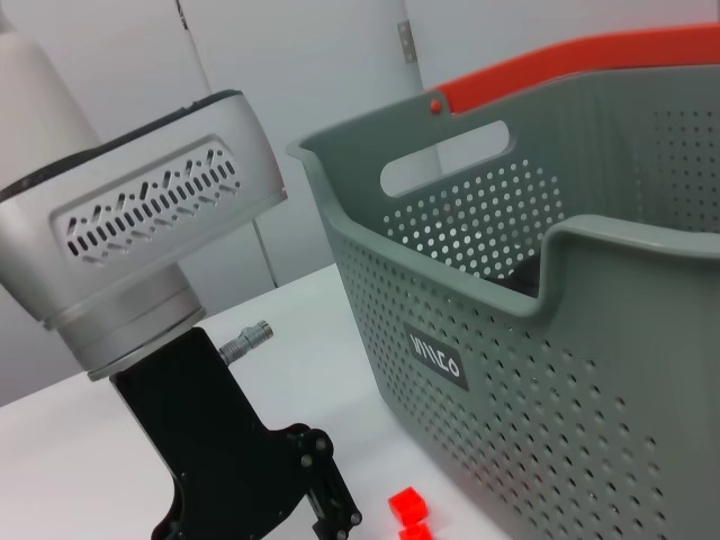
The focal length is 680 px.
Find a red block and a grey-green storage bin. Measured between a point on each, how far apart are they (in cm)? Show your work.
Red block: at (408, 506), depth ≈ 37.4 cm
Grey-green storage bin: at (566, 404), depth ≈ 24.1 cm
Gap in the image plane ≈ 9.4 cm
Depth gap = 37.4 − 24.1 = 13.3 cm
Total distance = √(gap in the image plane² + depth gap²) = √(9.4² + 13.3²) = 16.3 cm
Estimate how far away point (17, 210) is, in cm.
23.6
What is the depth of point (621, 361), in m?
0.205
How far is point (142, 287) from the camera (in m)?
0.262
